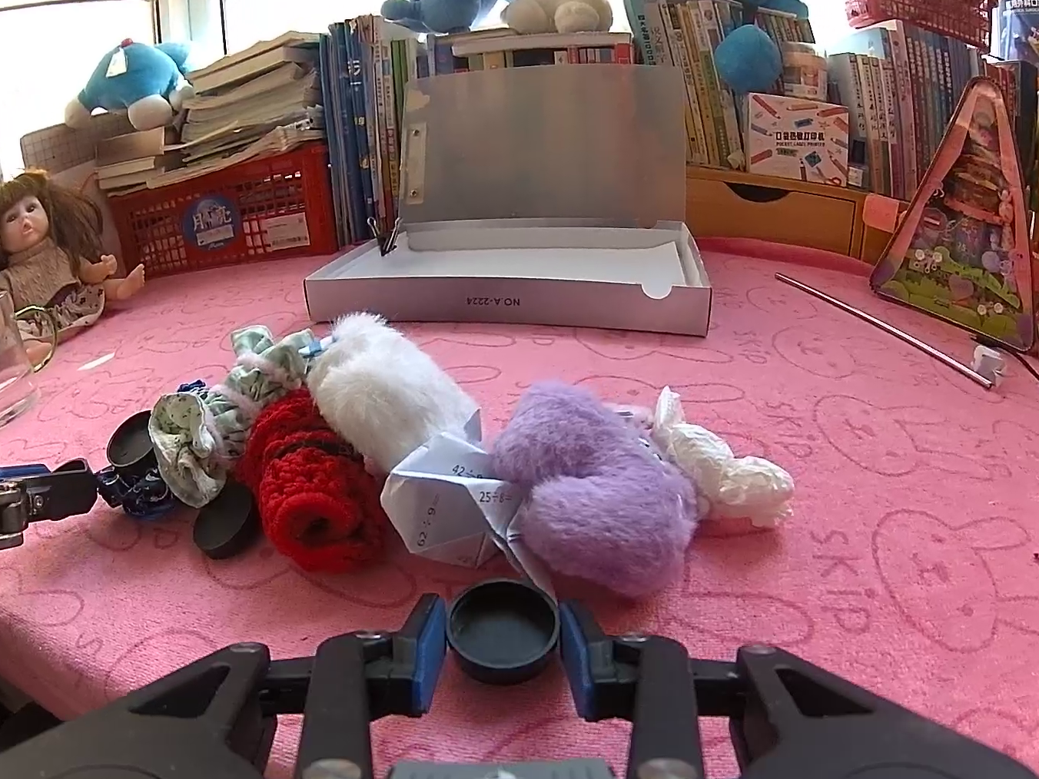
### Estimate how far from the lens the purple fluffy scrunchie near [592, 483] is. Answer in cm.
Around 17.8 cm.

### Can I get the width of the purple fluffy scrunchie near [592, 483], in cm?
I'd estimate 7.5 cm.

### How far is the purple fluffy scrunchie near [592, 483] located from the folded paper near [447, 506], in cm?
Roughly 4.6 cm in a straight line.

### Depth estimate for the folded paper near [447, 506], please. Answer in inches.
Around 7.1 in.

